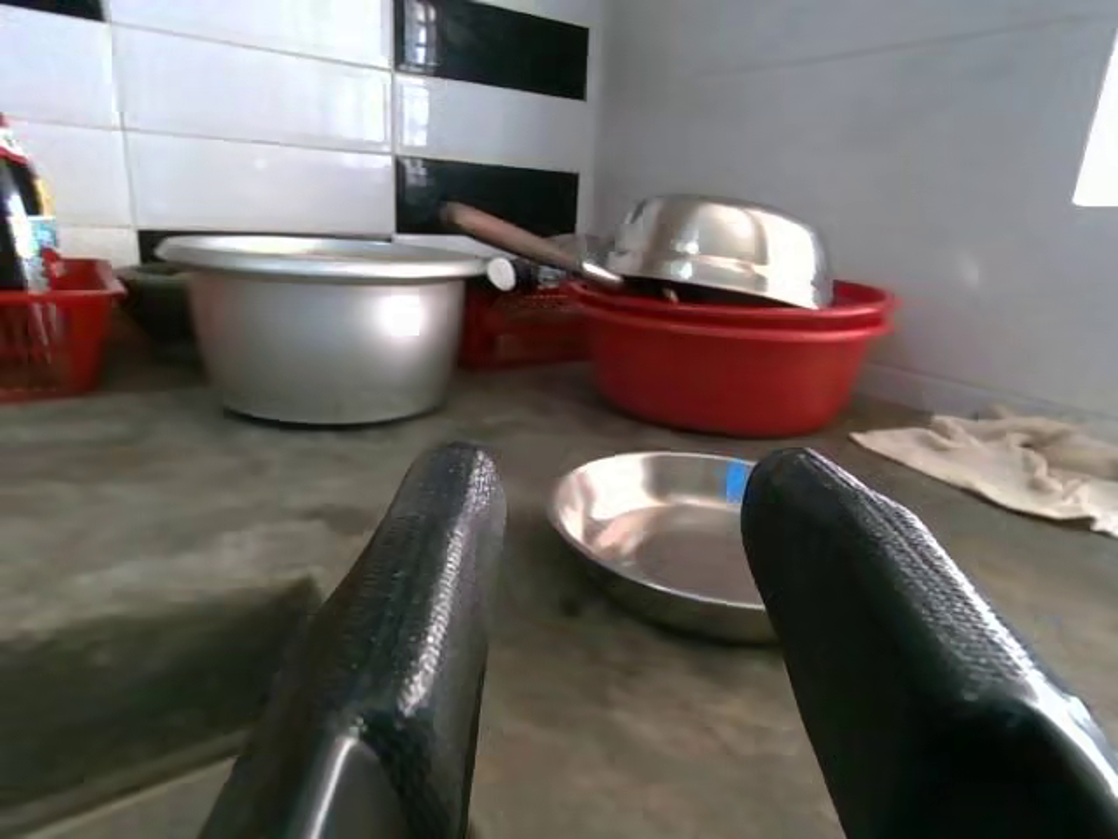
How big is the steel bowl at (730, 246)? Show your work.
Actual size ≈ 17.0 cm
Endpoints: (620, 227), (827, 264)
Size in pixels = √((827 - 620)² + (264 - 227)²) = 210 px
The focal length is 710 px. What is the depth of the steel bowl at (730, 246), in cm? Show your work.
Depth = focal length × actual size / size in pixels = 710 × 17.0 / 210 = 57.5 cm
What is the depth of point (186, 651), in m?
0.31
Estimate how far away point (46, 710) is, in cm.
28.1
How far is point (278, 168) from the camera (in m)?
0.80
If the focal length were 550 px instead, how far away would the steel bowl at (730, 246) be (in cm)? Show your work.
Depth = focal length × actual size / size in pixels = 550 × 17.0 / 210 = 44.5 cm
